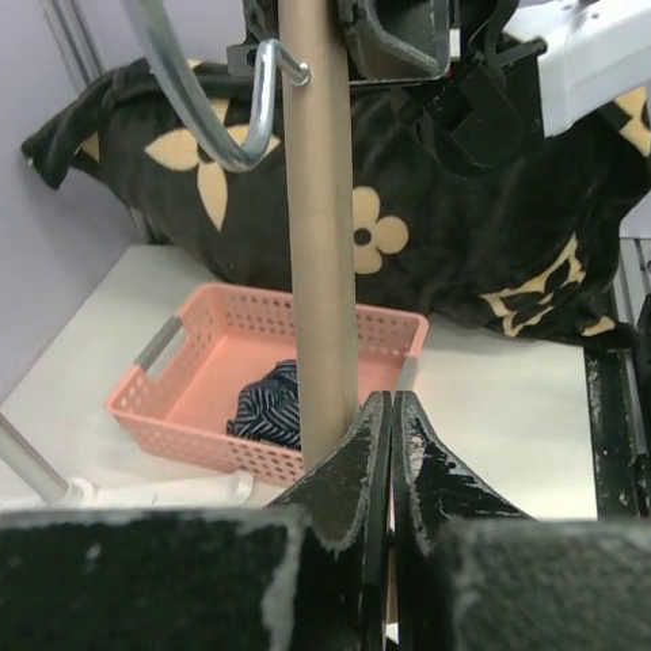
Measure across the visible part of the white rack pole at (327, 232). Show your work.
Actual span ≈ 1.3 cm
Edge pixels: (290, 234), (351, 231)
Apparent span = √((351 − 290)² + (234 − 231)²) = 61 px
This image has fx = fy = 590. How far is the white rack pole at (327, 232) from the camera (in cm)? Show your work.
Depth = focal length × actual span ÷ apparent span = 590 × 1.3 ÷ 61 = 12.6 cm
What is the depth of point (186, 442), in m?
0.590
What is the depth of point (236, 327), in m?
0.756
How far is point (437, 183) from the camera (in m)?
0.606
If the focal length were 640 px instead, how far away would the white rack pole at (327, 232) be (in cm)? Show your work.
Depth = focal length × actual span ÷ apparent span = 640 × 1.3 ÷ 61 = 13.6 cm
